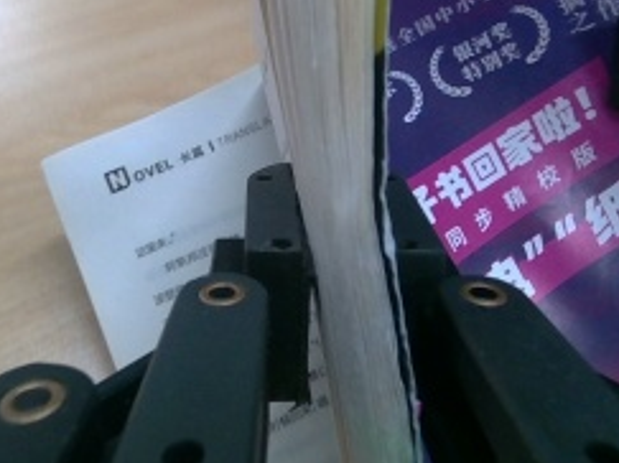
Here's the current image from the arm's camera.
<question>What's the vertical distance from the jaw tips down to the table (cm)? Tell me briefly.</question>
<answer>The drop is 7.3 cm.</answer>
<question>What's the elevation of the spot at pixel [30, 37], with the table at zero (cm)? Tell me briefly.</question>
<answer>Its height is 0.0 cm.</answer>
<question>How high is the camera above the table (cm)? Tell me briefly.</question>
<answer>It's 15.5 cm up.</answer>
